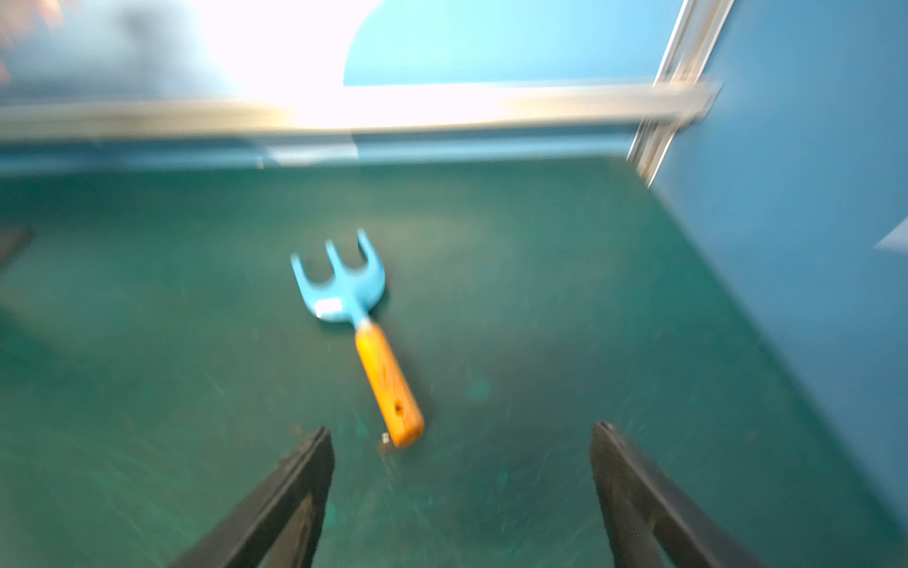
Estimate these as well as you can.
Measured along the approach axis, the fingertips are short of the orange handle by 9.6 cm.
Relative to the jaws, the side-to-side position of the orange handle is 4.2 cm left.
